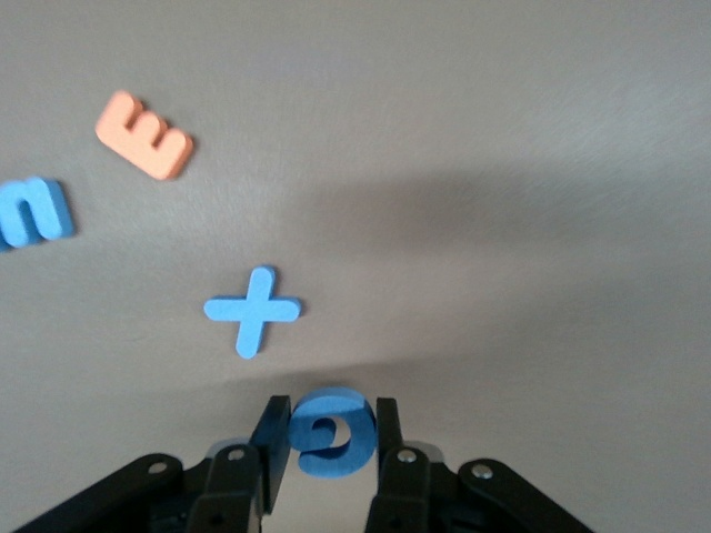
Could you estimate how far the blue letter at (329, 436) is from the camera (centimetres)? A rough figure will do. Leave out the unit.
16
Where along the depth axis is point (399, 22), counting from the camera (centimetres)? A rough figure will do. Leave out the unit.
16
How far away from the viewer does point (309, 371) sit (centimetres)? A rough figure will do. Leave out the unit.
18
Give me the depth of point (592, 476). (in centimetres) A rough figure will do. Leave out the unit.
19
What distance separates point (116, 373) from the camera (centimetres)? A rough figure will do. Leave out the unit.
18
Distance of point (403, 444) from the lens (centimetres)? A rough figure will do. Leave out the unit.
13
